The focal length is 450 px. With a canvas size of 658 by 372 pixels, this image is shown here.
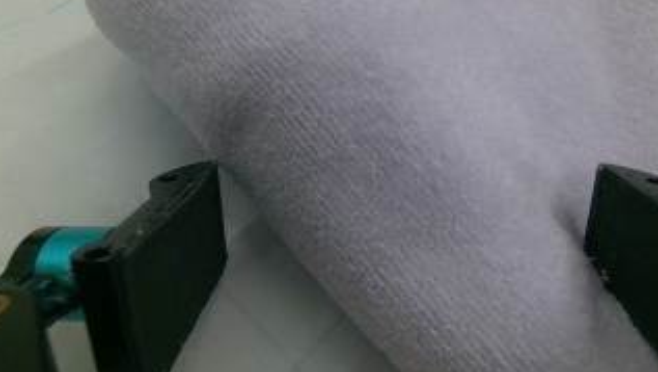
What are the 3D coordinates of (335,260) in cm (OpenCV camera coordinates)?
(0.1, 1.3, 8.0)

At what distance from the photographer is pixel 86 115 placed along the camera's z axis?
0.354 feet

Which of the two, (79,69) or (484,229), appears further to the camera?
(79,69)

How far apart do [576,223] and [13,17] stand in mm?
143

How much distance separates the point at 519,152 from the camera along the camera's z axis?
0.093 metres

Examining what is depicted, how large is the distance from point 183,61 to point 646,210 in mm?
84

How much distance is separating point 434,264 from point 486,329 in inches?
0.54

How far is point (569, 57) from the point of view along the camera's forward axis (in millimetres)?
118

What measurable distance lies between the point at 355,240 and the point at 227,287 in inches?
1.40

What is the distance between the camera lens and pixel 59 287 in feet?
0.222

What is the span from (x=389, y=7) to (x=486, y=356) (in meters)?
0.066

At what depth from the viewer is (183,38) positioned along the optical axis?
0.251ft

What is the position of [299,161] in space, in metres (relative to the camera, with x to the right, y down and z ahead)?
(-0.005, -0.004, 0.078)

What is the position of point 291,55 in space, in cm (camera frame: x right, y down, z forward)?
(-0.6, -2.2, 7.6)

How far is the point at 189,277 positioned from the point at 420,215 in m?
0.040

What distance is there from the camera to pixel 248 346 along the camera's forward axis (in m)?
0.094

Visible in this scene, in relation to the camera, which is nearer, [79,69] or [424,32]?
[424,32]

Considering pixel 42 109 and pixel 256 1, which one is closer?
pixel 256 1

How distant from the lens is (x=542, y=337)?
2.99 inches

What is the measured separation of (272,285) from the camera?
100 millimetres

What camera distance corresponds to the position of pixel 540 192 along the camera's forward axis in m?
0.091
